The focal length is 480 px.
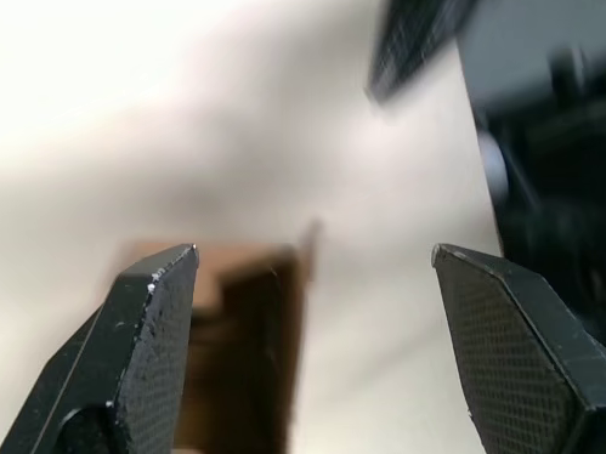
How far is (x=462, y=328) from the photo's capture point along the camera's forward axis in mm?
91

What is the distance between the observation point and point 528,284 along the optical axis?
7.4 cm

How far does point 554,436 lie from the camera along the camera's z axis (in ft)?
0.203

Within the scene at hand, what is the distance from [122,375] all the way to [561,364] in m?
0.055

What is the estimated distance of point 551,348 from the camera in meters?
0.063

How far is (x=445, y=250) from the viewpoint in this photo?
9.8cm

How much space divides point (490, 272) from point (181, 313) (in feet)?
0.173

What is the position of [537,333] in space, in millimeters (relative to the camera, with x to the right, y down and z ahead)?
(31, 14, 66)

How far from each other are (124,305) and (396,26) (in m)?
0.114

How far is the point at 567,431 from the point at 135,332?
0.055 m

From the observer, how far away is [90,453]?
5.7cm

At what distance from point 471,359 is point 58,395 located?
2.61 inches

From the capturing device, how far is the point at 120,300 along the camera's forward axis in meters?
0.068

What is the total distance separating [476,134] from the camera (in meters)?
0.310

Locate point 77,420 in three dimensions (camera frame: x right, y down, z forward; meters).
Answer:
(-0.027, 0.023, 0.055)

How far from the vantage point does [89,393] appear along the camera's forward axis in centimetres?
5.6

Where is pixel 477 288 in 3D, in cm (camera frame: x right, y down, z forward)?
(2.9, 1.0, 8.2)
